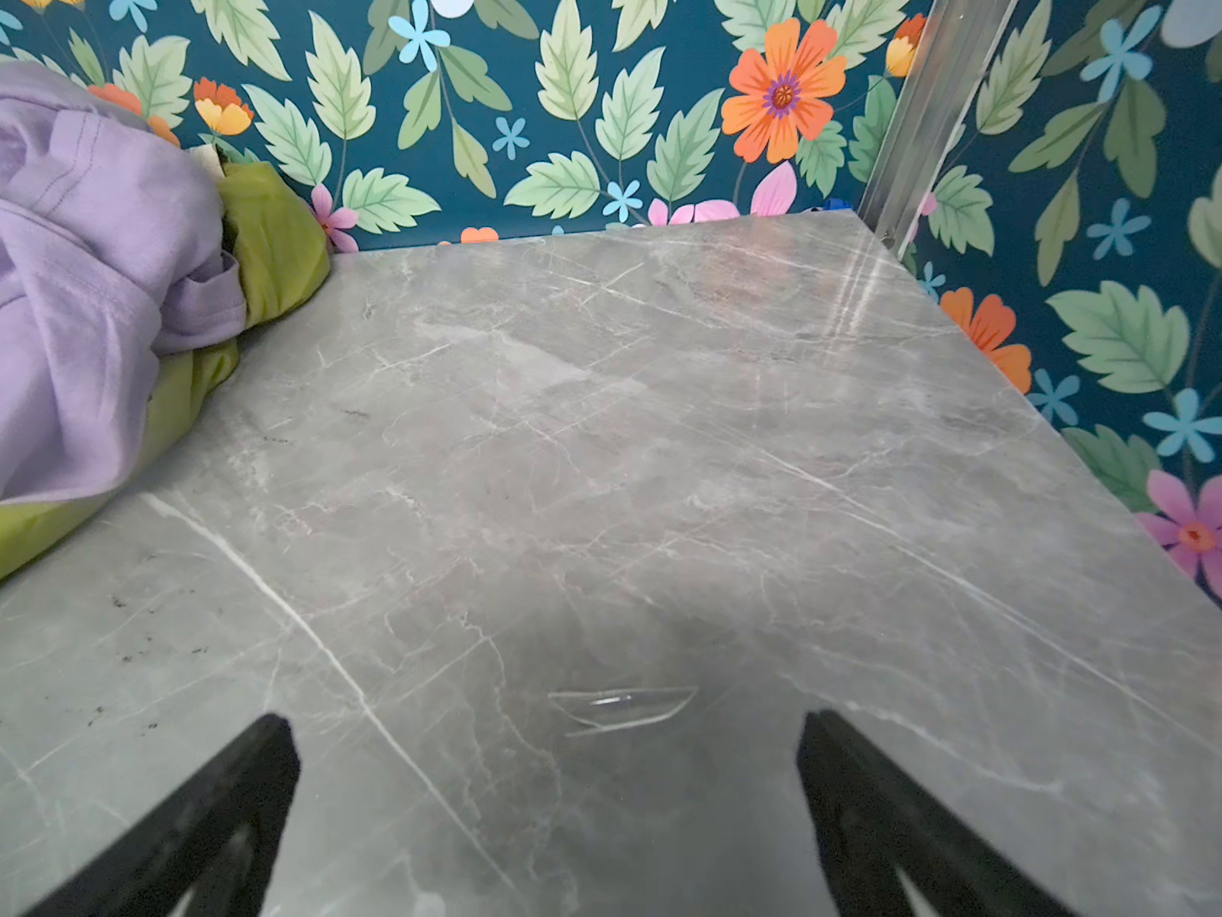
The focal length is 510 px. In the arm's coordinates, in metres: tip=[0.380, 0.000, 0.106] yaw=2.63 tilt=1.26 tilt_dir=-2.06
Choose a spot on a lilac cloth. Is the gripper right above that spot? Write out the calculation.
Lilac cloth: at (34, 218)
Spot straight below the gripper: (565, 842)
Gap right in the image ≈ -0.219 m
Gap up in the image ≈ 0.197 m
Image right, in the arm's axes = (cos(yaw), sin(yaw)) = (cos(2.63), sin(2.63)) = (-0.872, 0.490)
Image up, in the arm's axes = (-sin(yaw), cos(yaw)) = (-0.490, -0.872)
Move = gap right × image right + gap up × image up = -0.219 × (-0.872, 0.490) + 0.197 × (-0.490, -0.872) = (0.094, -0.279) m
New position = tip + move = (0.380, 0.000) + (0.094, -0.279) = (0.474, -0.279) m
Length of the move = √(0.094² + (-0.279)²) = 0.294 m
Lined up (within 0.02 m)? 0.294 ≥ 0.02, so no
